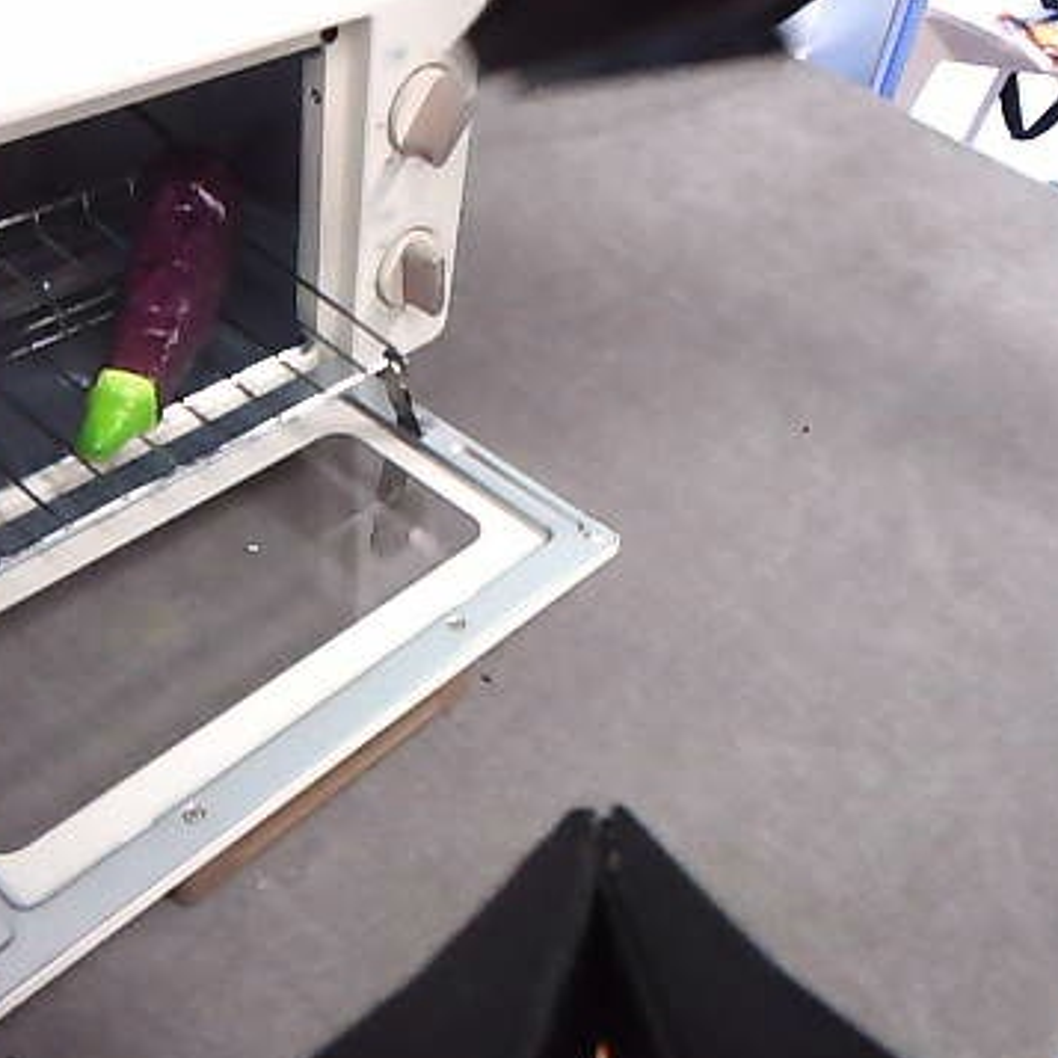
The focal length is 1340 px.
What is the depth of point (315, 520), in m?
0.594
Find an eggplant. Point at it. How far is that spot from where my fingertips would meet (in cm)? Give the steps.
Where the fingertips would meet: at (608, 905), depth ≈ 12.3 cm
Eggplant: at (182, 241), depth ≈ 52.0 cm
Forward = object depth - fingertip depth = 52.0 - 12.3 = 39.7 cm
Right of the fingertips ≈ -16.1 cm
Down from the fingertips ≈ -16.1 cm
Distance = √(forward² + right² + down²) = √(39.7² + (-16.1)² + (-16.1)²) = 45.8 cm
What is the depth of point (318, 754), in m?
0.451
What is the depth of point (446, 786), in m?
0.508
